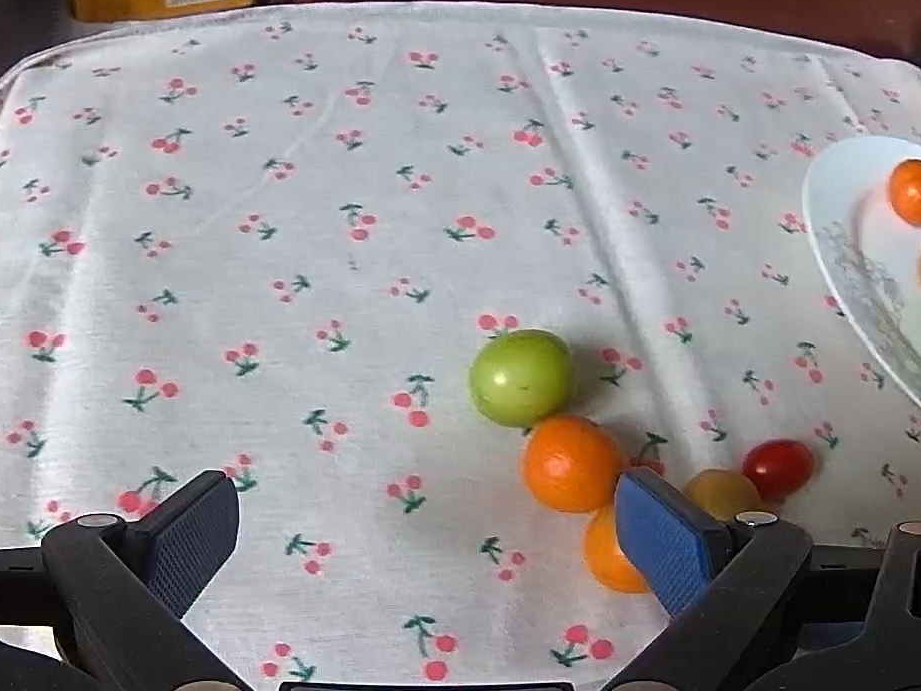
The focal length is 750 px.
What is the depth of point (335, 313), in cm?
24.8
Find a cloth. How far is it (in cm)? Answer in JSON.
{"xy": [240, 244], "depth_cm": 26.1}
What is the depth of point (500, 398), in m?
0.217
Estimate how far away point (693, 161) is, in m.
0.324
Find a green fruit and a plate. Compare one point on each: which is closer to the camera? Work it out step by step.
Green fruit: pixel (519, 380), depth ≈ 21.5 cm
Plate: pixel (864, 248), depth ≈ 30.1 cm
Compare the depths: 21.5 < 30.1
Closer to the camera: green fruit
